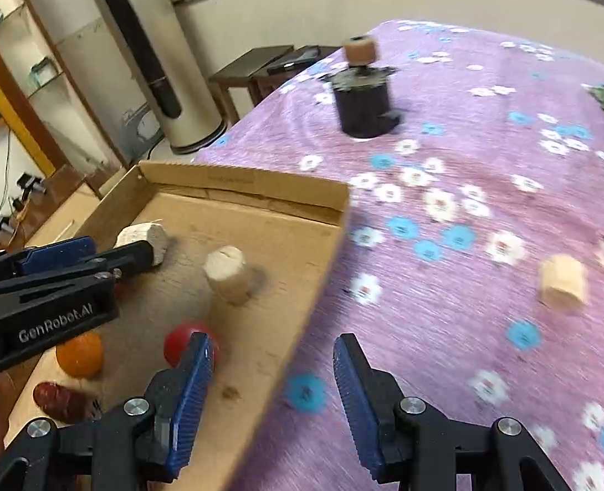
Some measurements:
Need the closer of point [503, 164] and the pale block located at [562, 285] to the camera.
pale block located at [562, 285]
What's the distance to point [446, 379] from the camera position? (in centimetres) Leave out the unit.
16.0
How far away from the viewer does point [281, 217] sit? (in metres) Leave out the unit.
0.255
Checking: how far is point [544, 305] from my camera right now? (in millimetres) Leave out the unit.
169
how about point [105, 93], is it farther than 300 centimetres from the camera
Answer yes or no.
No
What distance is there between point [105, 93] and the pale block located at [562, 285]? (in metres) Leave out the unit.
2.126
